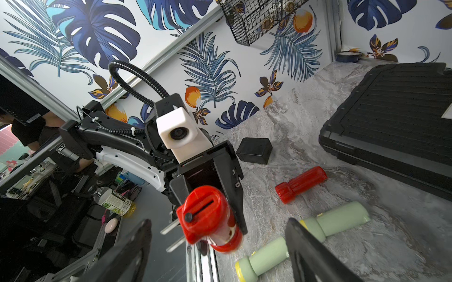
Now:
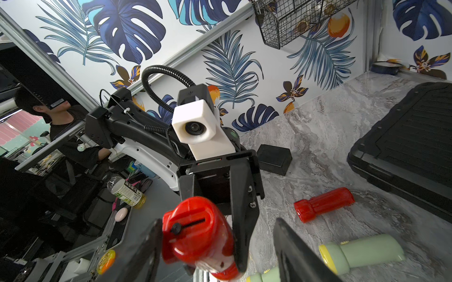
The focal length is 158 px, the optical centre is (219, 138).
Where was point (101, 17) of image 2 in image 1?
[73, 28]
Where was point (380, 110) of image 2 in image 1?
[345, 94]
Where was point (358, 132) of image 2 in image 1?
[328, 116]
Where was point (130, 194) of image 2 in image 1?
[118, 203]
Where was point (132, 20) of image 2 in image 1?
[105, 28]
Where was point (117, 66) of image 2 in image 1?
[94, 75]
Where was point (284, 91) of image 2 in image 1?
[262, 86]
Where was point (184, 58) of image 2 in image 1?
[161, 62]
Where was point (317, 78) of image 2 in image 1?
[291, 72]
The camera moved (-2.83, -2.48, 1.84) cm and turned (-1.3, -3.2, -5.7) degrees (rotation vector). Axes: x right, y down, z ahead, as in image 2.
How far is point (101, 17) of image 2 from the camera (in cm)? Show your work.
Match in image 1: (73, 28)
Lens distortion: small, but non-square pixels can throw off triangulation
Depth by eye ≈ 49.9 cm
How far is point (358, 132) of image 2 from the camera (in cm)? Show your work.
Match in image 1: (328, 116)
Lens distortion: small
Without the rotation = (328, 116) rotated by (1.3, 3.2, 5.7) degrees = (344, 123)
Disparity in x = 344 - 358 = -14 px
Pixels from centre = 344 - 219 = 125 px
Depth = (focal length * move right - pixels from centre * move ahead) / disparity = (158 * (-2.83) - 125 * 1.84) / (-14) = (-447.14 - 230) / (-14) = -677.14 / (-14) = 48.4 cm
